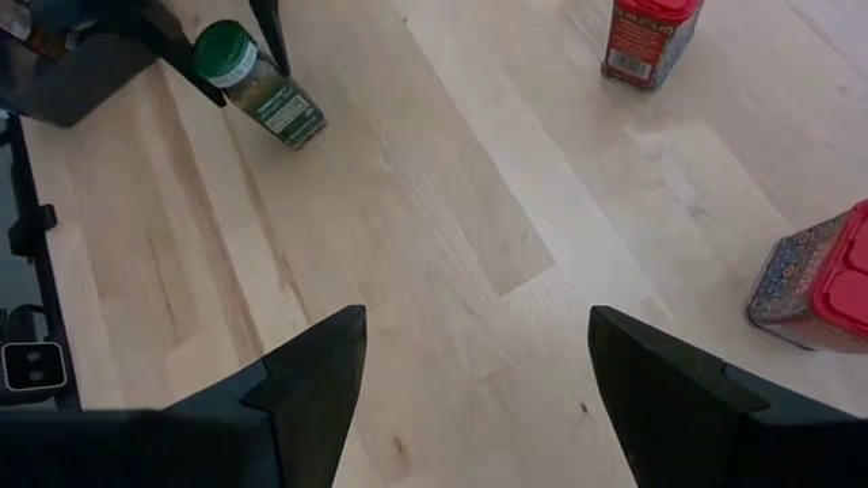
(1) Does the left side of the frame lie nearer to the red-lidded spice box near <809, 298> than the right side does?
Solution: no
(2) If the green-lidded jar were pushed to the left in the image, would it end up nearer the photo's centre?
Solution: no
(3) Which way, left or right, should the robot turn its wrist to bring the green-lidded jar to the middle of the picture?
Solution: left
